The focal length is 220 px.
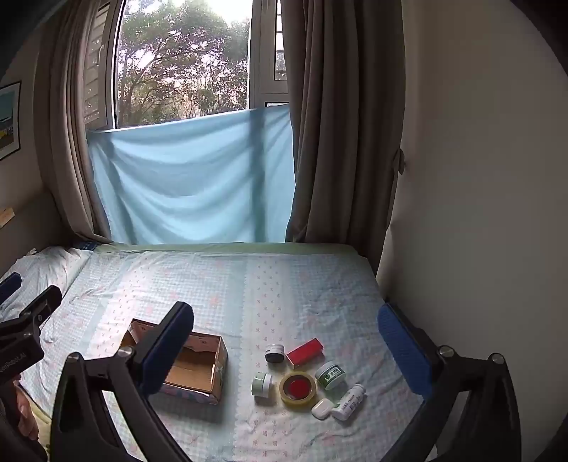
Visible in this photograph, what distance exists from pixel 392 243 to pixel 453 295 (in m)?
0.445

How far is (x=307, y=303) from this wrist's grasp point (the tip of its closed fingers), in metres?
0.653

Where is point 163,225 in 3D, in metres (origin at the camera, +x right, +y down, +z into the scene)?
(-0.745, -0.109, 1.204)

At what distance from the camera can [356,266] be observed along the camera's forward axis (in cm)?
91.6

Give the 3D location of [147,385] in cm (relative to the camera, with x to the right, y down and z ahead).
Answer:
(-5.6, 5.8, 6.1)

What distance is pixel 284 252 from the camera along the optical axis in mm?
986

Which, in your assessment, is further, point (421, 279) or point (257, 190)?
point (257, 190)

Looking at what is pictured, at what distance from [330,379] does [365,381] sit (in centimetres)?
12.3

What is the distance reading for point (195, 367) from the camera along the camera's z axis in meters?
0.529

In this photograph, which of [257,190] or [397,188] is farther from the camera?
[257,190]

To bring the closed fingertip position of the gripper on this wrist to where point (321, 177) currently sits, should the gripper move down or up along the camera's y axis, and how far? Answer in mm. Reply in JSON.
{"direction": "up", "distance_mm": 303}

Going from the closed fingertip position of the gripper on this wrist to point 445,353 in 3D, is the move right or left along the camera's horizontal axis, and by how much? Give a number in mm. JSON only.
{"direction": "right", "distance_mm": 67}

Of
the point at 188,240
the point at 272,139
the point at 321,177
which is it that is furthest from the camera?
the point at 188,240

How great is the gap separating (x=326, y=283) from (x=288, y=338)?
0.288m

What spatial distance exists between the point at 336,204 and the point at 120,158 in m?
1.251

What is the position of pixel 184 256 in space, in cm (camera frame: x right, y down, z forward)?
(-46.9, 6.3, 94.7)

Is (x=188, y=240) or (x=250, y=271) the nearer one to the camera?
(x=250, y=271)

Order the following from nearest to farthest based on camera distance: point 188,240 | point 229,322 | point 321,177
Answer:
point 229,322 → point 321,177 → point 188,240

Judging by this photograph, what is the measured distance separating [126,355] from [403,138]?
104.0 centimetres

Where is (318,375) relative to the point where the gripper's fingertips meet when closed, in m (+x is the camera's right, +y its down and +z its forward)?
(0.090, 0.314, 0.363)

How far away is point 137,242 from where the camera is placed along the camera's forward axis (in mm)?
1273

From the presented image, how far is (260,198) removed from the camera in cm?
115.5

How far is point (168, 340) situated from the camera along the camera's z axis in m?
0.085

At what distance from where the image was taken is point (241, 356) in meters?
0.581

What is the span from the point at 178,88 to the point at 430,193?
49.98 inches

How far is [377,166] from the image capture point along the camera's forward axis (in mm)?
854

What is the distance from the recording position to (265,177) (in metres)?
1.093
